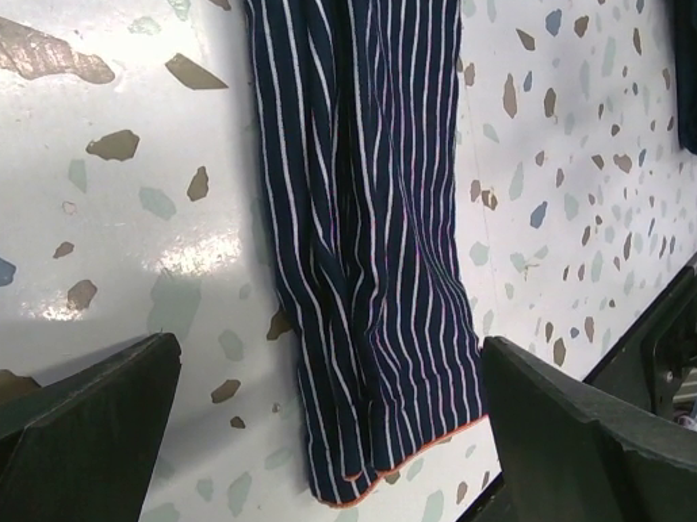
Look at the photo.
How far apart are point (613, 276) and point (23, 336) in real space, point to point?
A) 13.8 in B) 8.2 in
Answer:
A
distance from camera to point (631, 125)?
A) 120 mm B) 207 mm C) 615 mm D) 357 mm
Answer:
D
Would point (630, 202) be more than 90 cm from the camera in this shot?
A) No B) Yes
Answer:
A
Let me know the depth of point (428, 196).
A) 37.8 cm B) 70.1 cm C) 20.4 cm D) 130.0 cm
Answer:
C
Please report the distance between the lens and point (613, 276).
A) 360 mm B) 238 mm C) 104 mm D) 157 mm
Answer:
A
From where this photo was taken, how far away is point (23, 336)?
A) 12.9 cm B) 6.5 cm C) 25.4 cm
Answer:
A
